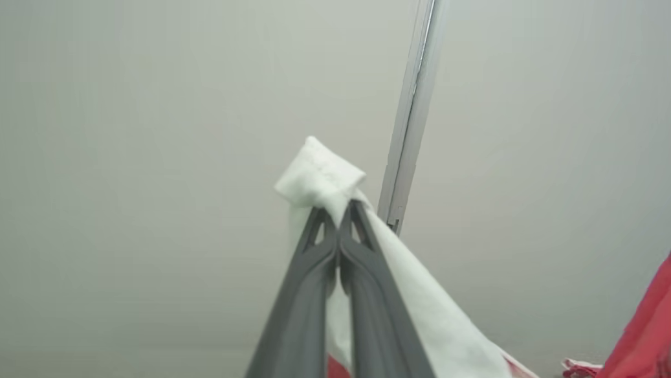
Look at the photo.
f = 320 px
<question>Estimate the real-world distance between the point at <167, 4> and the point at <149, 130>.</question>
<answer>~222 millimetres</answer>
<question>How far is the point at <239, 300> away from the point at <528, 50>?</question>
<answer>~779 millimetres</answer>
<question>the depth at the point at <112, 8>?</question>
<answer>~510 millimetres</answer>
